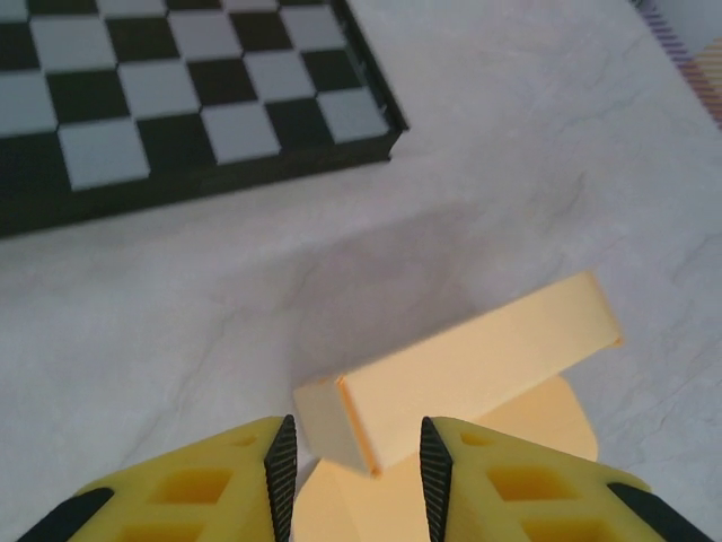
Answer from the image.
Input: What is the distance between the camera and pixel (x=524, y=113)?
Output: 42.3 cm
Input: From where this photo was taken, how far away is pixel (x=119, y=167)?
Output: 24.9 cm
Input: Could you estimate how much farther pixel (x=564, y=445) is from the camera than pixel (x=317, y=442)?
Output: 5.9 cm
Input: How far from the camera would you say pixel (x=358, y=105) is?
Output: 31.5 cm
